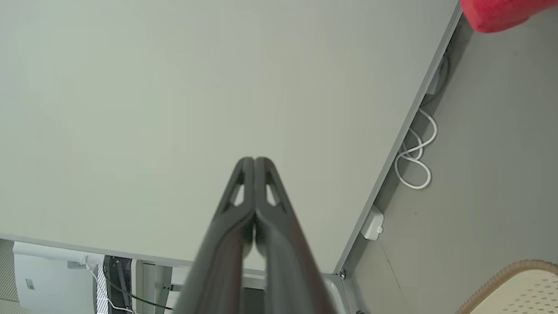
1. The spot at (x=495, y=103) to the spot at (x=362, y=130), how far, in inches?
Looks like 10.8 inches.
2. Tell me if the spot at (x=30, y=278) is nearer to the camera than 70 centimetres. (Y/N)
N.
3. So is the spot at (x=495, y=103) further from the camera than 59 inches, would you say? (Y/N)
N.
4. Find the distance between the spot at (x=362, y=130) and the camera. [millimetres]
About 777 millimetres from the camera.
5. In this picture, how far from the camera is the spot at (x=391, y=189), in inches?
Estimated at 36.6 inches.
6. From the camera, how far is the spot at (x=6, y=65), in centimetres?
The depth is 60.7 centimetres.
